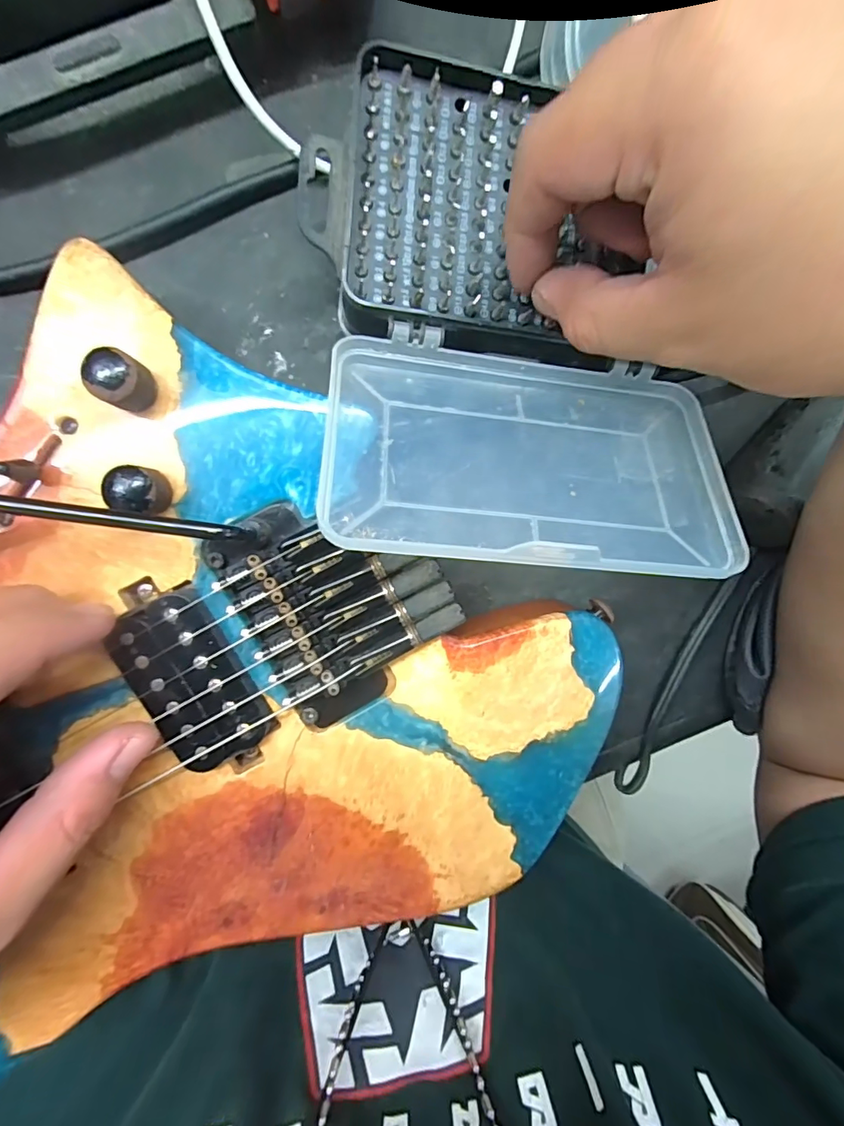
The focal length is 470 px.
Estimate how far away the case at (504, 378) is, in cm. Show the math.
Edges: (521, 80), (521, 564)
Real size ≈ 18.4 cm
Size in pixels = 564 − 80 = 484 px
Distance from the camera = focal length × real size ÷ size in pixels = 470 × 18.4 ÷ 484 = 17.9 cm
